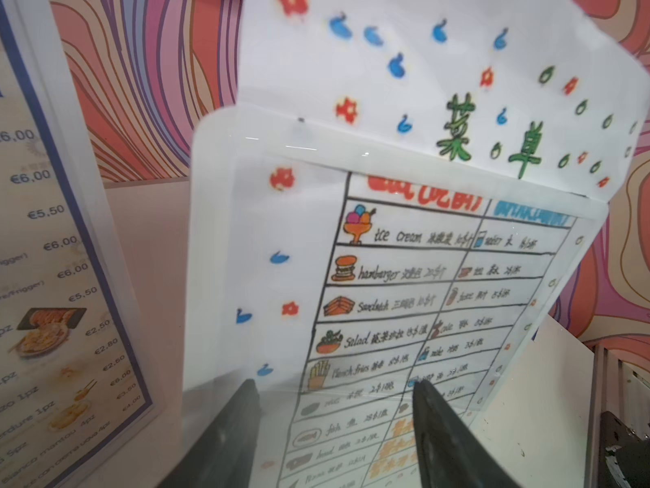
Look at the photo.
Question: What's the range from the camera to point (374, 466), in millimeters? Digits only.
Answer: 175

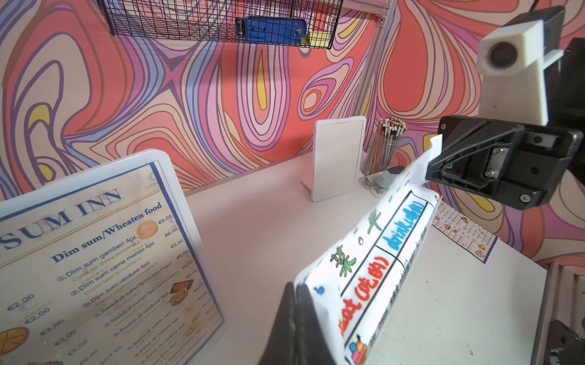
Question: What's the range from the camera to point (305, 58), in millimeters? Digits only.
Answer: 624

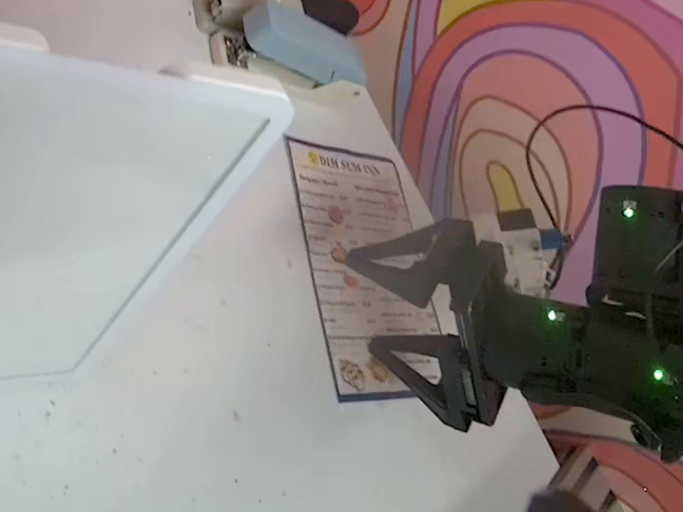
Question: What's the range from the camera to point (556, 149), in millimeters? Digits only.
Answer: 696

